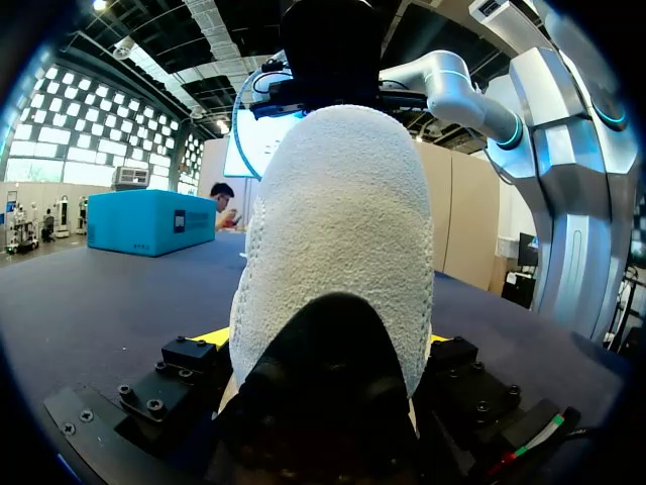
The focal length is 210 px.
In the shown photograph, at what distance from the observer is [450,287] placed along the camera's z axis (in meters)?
0.325

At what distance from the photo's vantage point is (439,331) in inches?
6.71

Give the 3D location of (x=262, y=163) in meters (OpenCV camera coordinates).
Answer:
(-0.488, -0.705, 1.645)

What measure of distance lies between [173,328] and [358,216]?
16.8cm

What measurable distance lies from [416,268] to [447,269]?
8.806 feet

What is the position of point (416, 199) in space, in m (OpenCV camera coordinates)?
(0.032, -0.016, 0.066)

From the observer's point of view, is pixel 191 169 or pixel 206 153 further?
pixel 191 169

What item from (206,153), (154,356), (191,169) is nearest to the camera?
(154,356)

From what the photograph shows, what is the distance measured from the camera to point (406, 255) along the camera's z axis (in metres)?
0.061

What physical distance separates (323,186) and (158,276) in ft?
0.996

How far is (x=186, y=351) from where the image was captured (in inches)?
2.35

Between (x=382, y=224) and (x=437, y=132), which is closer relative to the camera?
(x=382, y=224)

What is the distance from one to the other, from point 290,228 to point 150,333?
0.499 ft

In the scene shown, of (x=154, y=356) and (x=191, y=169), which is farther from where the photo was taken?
(x=191, y=169)

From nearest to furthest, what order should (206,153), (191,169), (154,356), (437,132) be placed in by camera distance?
(154,356), (206,153), (437,132), (191,169)

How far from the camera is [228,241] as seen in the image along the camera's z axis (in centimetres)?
66.8

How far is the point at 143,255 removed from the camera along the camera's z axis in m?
0.337

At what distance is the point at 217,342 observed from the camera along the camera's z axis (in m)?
0.079

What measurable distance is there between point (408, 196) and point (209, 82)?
5442 millimetres

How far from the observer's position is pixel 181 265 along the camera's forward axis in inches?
12.53

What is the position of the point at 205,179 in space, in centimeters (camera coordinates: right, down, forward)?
(-142.5, -83.9, 225.9)

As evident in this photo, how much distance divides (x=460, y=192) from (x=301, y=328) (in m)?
2.752

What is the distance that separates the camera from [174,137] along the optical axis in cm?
449.4
